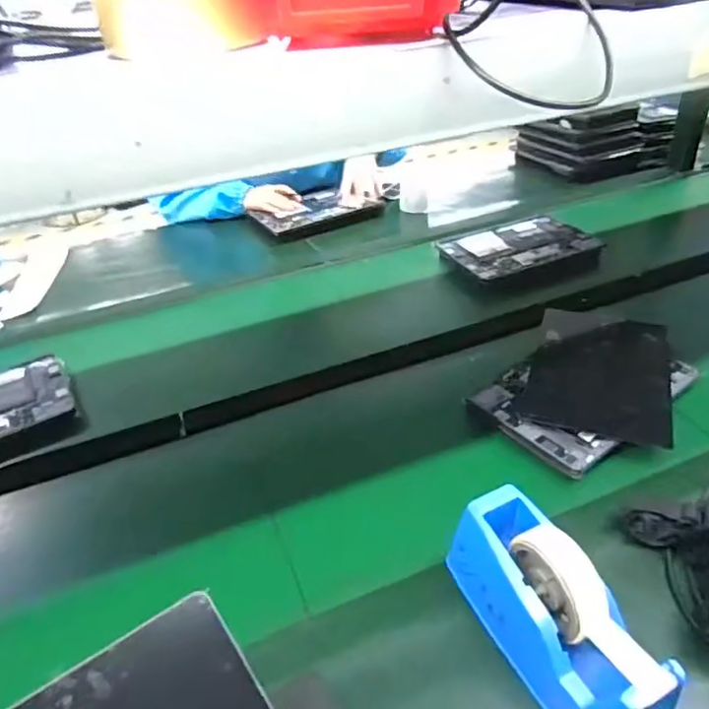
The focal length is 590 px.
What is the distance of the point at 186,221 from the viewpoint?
1.323 m

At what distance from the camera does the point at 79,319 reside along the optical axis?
102.4cm

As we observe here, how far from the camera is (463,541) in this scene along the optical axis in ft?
1.721

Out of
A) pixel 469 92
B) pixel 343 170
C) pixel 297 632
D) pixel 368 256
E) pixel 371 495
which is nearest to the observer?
pixel 469 92

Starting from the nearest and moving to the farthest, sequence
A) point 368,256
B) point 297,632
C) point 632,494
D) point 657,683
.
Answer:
point 657,683, point 297,632, point 632,494, point 368,256

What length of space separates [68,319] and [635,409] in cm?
89.8

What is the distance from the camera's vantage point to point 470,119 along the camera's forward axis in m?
0.318

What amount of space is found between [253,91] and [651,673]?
1.496ft

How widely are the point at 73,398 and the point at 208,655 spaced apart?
0.582 meters

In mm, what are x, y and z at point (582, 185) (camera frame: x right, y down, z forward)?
(538, -399, 1390)

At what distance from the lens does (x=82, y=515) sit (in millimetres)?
705

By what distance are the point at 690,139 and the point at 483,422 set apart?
1.007m

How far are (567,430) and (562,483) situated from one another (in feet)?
0.237

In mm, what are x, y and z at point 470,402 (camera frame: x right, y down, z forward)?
(142, 59, 725)

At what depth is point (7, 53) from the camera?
32.4 cm

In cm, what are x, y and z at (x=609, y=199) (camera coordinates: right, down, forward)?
(59.9, -36.5, 138.6)

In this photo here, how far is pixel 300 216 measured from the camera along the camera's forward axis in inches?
47.92

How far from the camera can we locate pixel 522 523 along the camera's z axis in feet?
1.719

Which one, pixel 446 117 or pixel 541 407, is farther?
pixel 541 407

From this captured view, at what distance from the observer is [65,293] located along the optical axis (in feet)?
3.697

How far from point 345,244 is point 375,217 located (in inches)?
5.76

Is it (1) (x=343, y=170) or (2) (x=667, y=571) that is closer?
(2) (x=667, y=571)
